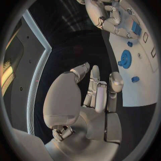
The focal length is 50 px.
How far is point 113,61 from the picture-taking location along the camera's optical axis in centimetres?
26.8

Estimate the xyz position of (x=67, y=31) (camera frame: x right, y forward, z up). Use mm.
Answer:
(-341, 879, 1024)

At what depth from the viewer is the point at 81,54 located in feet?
2.46

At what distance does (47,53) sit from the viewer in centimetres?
108.3

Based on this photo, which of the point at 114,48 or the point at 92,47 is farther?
the point at 92,47

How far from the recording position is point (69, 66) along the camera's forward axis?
758mm

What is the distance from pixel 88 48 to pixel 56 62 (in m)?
0.71

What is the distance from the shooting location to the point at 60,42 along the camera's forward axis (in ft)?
3.73

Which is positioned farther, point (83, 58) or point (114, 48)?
point (83, 58)

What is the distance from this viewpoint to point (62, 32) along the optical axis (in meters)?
0.90

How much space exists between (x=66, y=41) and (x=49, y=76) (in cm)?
90.2

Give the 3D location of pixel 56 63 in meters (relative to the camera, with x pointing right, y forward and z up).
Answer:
(-0.546, 0.896, 0.308)

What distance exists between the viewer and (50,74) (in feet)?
2.75

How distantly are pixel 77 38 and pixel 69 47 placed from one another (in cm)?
29.0

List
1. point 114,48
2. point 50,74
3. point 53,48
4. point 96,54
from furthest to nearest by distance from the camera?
point 53,48, point 50,74, point 96,54, point 114,48

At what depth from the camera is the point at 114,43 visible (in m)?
0.20

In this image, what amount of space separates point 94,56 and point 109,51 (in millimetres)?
319

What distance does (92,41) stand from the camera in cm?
75.2

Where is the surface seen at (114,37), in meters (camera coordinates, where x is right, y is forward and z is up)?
(0.202, 0.182, 0.209)

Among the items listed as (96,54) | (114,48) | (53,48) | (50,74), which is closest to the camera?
(114,48)

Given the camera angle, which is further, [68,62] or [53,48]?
[53,48]

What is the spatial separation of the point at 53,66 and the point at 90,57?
81.7 centimetres

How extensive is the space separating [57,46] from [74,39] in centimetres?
63.1
